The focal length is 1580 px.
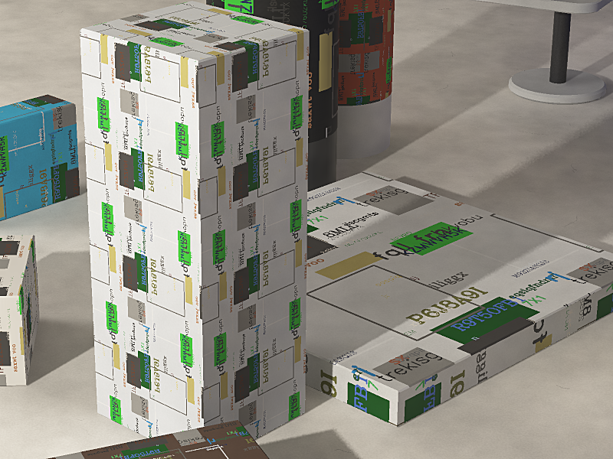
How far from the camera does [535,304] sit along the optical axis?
2.829ft

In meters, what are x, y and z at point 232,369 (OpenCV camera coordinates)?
(-0.034, 0.065, 0.737)

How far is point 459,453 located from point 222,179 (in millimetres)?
179

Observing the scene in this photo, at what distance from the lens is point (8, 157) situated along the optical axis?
1008 mm

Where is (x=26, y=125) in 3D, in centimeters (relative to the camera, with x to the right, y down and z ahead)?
(-17.9, -6.7, 101.1)

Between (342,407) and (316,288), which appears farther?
(316,288)

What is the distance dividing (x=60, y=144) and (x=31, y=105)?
0.031 meters

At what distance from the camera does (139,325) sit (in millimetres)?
743

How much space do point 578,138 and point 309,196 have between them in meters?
0.269

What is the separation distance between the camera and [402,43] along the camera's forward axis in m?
1.414

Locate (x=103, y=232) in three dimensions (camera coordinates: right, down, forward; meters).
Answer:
(-0.095, 0.001, 0.741)

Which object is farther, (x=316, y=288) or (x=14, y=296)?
(x=316, y=288)

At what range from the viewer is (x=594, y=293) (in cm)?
88.0

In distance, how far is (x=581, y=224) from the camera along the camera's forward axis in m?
1.023

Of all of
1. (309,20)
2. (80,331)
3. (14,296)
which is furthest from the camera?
(309,20)

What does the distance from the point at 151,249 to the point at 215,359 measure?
0.059 m

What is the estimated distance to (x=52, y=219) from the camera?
1.021 metres

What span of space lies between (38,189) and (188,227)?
1.169 feet

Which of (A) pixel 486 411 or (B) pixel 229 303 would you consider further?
(A) pixel 486 411

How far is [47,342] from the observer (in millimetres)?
859

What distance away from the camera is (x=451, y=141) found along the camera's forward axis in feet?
3.838

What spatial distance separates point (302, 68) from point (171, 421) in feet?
0.583

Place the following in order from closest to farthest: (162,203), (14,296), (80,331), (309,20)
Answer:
1. (162,203)
2. (14,296)
3. (80,331)
4. (309,20)
